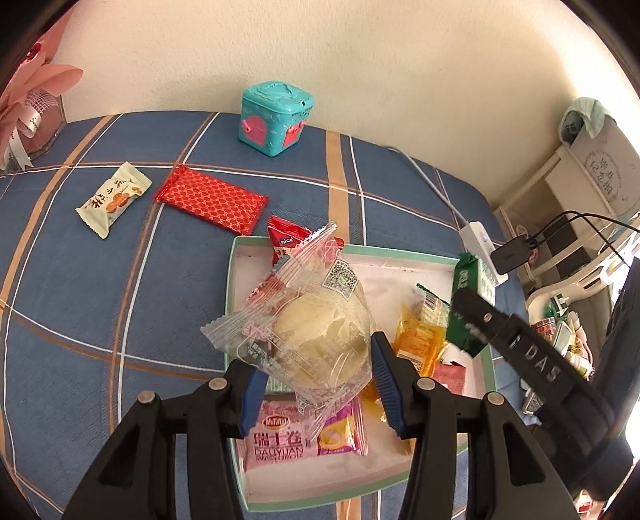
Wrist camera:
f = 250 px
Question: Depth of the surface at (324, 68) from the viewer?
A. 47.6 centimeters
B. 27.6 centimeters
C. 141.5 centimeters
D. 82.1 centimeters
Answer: B. 27.6 centimeters

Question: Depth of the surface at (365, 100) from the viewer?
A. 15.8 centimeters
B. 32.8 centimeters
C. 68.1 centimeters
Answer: B. 32.8 centimeters

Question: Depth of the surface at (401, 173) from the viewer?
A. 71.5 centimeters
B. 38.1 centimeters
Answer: B. 38.1 centimeters

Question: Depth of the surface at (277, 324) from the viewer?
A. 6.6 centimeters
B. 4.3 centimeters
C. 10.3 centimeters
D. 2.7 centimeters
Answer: C. 10.3 centimeters

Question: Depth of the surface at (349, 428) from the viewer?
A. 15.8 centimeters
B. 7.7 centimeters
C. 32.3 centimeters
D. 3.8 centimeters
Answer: A. 15.8 centimeters

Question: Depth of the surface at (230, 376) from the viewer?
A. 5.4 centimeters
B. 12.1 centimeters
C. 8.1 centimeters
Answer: C. 8.1 centimeters

